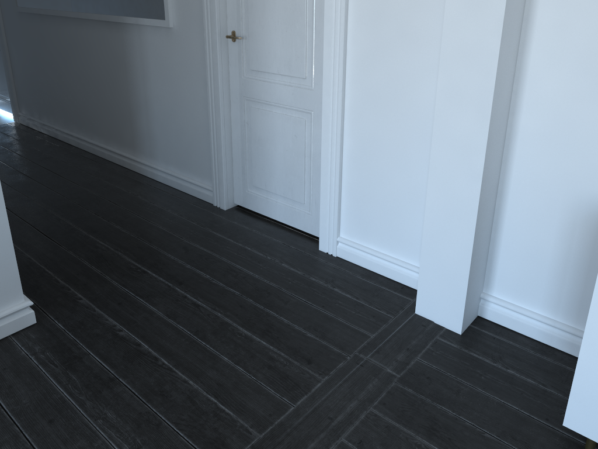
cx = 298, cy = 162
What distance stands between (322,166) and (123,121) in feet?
6.63

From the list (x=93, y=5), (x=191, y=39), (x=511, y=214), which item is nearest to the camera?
(x=511, y=214)

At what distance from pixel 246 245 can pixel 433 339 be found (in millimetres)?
1193

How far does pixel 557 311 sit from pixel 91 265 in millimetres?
2268

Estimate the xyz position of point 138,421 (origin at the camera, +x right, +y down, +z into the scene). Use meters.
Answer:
(-0.56, 0.90, 1.78)

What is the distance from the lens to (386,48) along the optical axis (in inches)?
92.4

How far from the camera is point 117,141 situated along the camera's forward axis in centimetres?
419

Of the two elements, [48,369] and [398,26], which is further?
[398,26]

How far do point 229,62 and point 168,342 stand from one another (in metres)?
1.68

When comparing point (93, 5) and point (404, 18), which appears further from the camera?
point (93, 5)

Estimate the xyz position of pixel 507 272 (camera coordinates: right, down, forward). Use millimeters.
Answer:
(905, 475, 2230)

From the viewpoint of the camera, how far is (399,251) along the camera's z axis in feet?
8.49

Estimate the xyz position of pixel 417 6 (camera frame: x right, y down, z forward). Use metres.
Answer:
(0.51, -0.67, 2.20)

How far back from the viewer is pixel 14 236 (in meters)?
3.05

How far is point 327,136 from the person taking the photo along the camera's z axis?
2.67 metres

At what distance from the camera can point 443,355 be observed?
6.91 ft

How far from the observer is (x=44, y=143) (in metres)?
4.76

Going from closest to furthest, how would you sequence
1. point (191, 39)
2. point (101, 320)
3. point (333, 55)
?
1. point (101, 320)
2. point (333, 55)
3. point (191, 39)

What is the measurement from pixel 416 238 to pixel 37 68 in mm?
4040

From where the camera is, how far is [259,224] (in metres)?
3.23

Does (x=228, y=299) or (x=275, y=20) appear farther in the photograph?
(x=275, y=20)

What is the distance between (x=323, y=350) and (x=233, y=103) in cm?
165

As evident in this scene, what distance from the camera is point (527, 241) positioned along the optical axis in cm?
214
